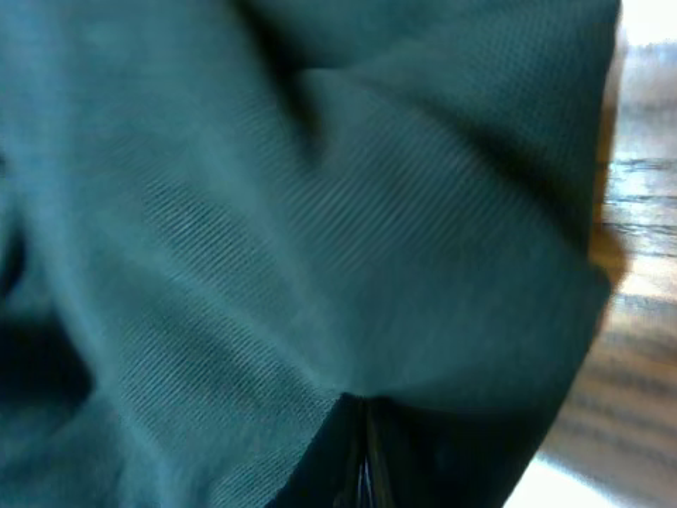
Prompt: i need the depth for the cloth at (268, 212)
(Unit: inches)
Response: 4

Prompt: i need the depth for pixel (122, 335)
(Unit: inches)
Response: 5

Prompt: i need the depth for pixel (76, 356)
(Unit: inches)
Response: 7

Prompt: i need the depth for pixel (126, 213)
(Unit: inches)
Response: 5

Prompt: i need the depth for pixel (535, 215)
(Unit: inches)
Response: 3

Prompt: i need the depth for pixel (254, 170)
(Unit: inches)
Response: 4

